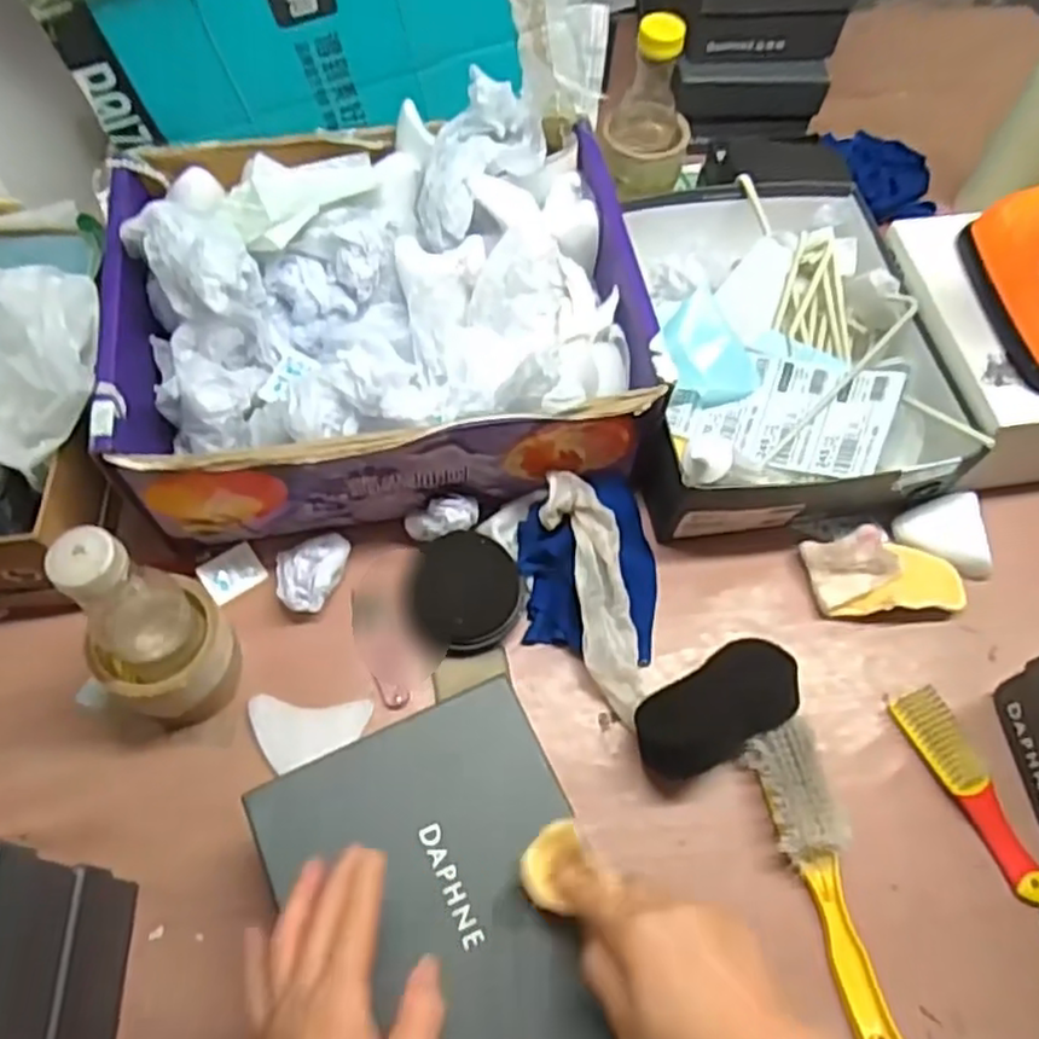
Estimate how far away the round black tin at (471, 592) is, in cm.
65.1
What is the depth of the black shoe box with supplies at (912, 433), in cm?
73.6
